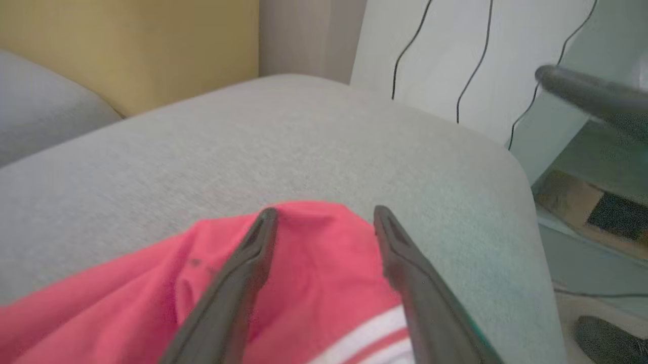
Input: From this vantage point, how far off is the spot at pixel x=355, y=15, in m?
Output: Close to 0.608 m.
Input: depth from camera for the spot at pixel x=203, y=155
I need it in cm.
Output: 23.6 cm from the camera.
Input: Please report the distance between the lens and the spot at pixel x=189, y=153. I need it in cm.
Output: Its depth is about 23.6 cm.
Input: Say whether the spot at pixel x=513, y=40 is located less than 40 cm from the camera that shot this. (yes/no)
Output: No
